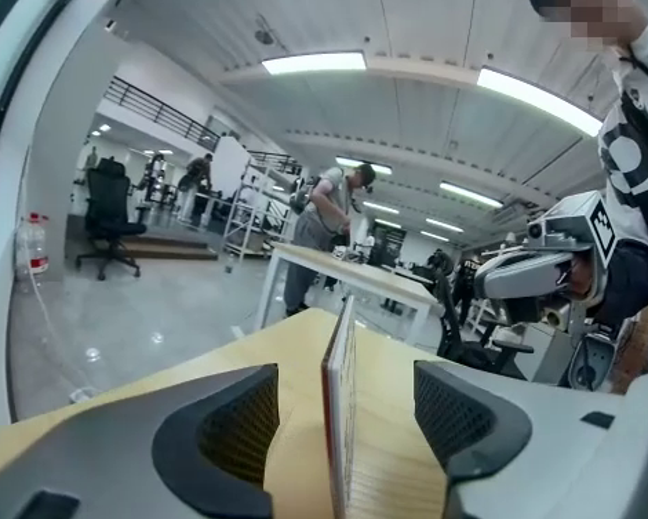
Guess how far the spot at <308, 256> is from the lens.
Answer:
about 1.17 m
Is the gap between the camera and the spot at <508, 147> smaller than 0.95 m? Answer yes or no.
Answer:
no
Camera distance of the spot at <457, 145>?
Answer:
about 2.55 m
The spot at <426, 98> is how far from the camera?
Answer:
about 1.95 m
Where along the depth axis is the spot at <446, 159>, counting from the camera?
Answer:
about 3.05 m
